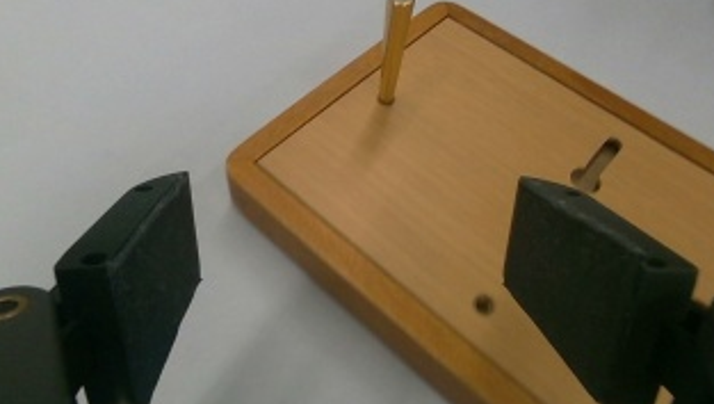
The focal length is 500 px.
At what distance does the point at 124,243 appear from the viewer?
7.3 centimetres

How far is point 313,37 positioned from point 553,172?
0.378ft

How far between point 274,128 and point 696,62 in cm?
19.4

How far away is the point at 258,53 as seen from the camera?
207mm

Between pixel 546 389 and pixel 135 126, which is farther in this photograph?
pixel 135 126

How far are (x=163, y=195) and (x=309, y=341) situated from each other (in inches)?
2.91

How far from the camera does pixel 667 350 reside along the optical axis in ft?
0.248

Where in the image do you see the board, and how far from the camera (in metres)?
[429,202], 0.150 metres

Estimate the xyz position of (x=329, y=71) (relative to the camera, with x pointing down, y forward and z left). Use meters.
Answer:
(-0.053, 0.206, 0.012)

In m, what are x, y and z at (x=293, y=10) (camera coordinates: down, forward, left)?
(-0.086, 0.224, 0.029)

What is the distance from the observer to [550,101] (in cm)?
17.8

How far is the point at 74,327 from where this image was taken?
6.7cm

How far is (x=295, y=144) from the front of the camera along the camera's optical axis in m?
0.157

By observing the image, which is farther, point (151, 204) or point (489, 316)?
point (489, 316)

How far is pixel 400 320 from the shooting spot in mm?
129

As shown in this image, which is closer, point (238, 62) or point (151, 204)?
point (151, 204)

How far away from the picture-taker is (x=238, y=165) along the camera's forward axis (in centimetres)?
15.1

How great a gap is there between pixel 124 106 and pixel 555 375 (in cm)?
17.1

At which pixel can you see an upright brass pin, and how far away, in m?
(395, 44), 0.150 m
